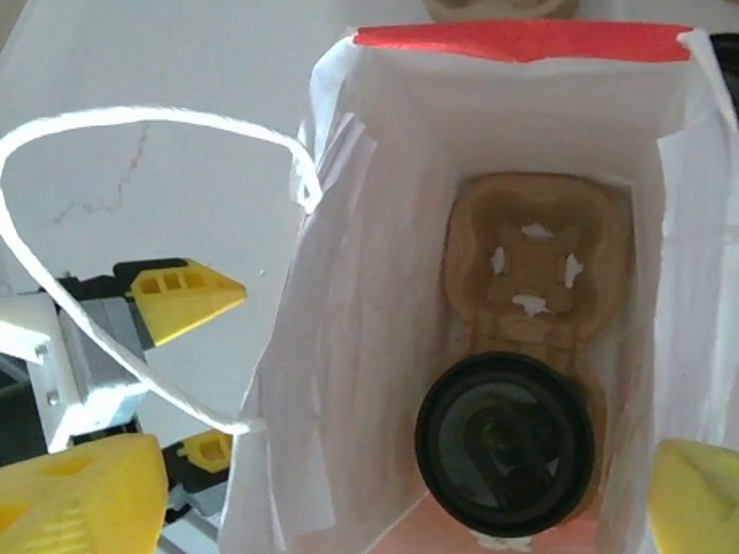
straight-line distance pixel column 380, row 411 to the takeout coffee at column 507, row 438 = 2.5 inches
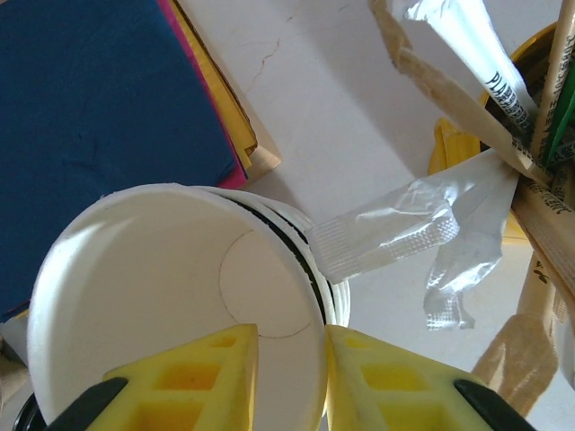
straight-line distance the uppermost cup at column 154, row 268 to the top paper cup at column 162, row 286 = 0.4 inches
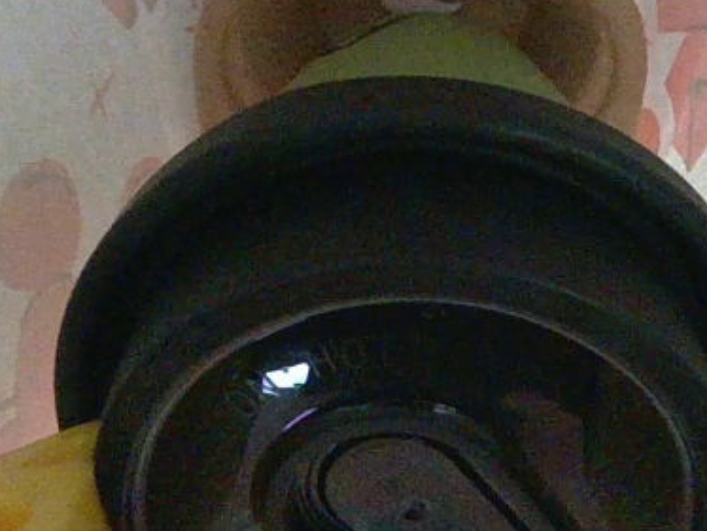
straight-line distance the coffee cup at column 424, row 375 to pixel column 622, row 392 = 0.8 inches
